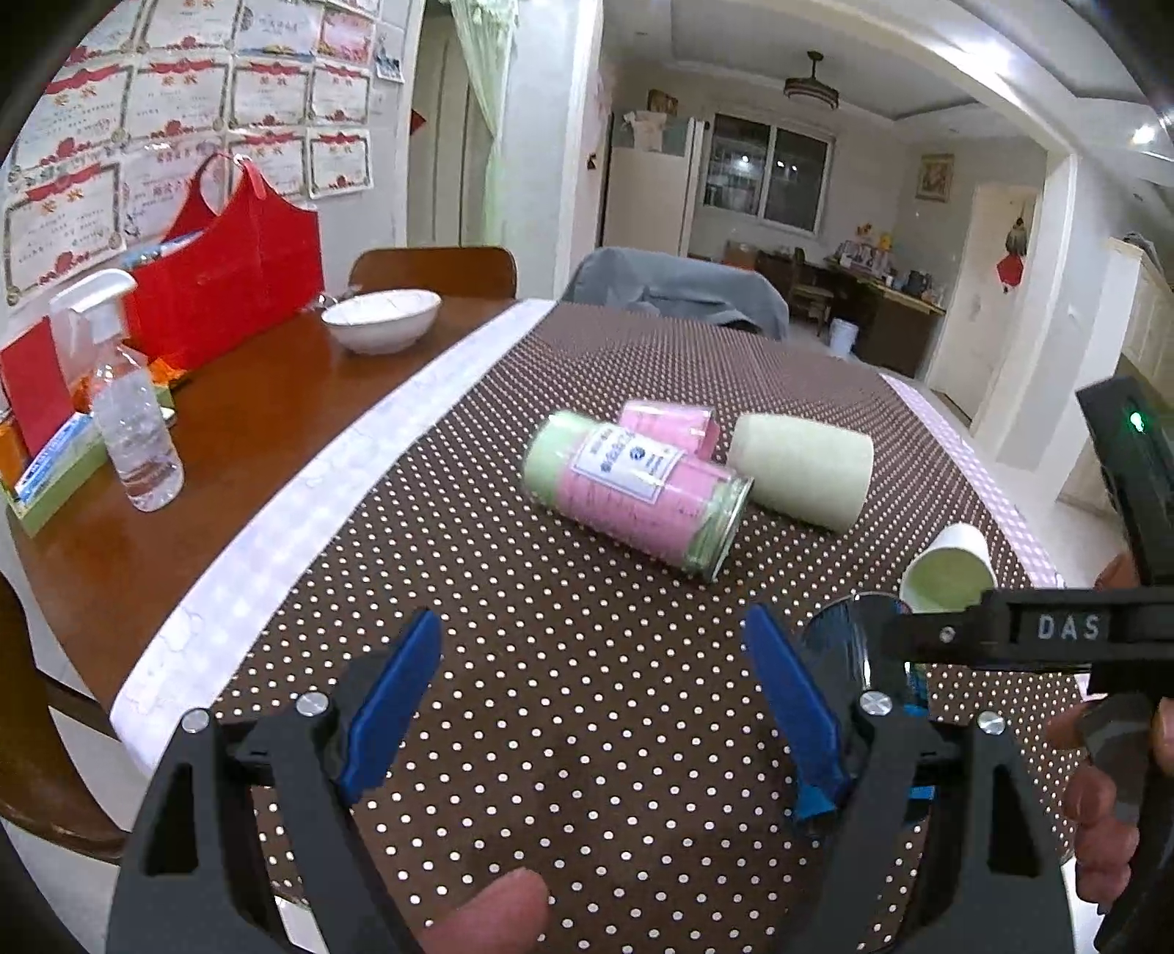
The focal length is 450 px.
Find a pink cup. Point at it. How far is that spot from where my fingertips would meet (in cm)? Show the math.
Where the fingertips would meet: at (589, 610), depth: about 13.1 cm
Pink cup: at (690, 428), depth: about 31.9 cm
Ahead = object depth - fingertip depth = 31.9 - 13.1 = 18.8 cm
Right of the fingertips: about 7.3 cm
Down from the fingertips: about -8.0 cm
Distance = sqrt(ahead^2 + right^2 + down^2) = sqrt(18.8^2 + 7.3^2 + (-8.0)^2) = 21.7 cm
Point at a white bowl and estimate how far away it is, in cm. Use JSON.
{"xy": [381, 323], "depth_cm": 48.0}
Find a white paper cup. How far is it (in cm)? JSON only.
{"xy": [952, 571], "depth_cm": 22.9}
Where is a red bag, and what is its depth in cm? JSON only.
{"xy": [250, 269], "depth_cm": 54.0}
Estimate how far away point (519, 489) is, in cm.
32.8
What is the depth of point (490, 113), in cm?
152.2
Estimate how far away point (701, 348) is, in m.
0.624
